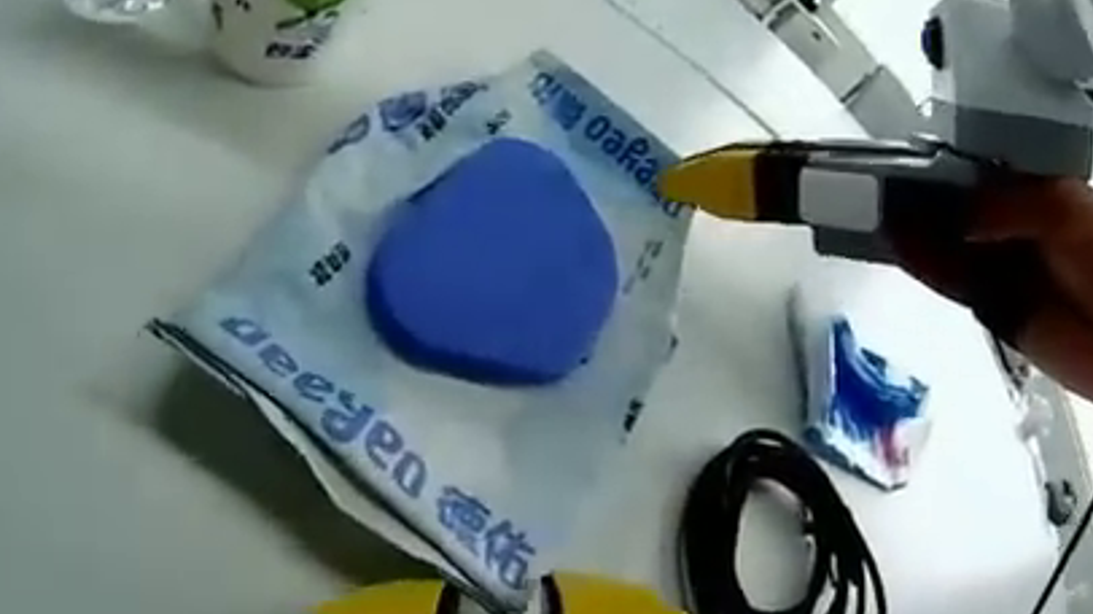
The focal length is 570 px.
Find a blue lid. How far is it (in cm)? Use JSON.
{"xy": [494, 265], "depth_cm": 17.3}
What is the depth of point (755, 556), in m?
0.190
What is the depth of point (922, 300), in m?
0.582
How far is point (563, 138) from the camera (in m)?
0.231
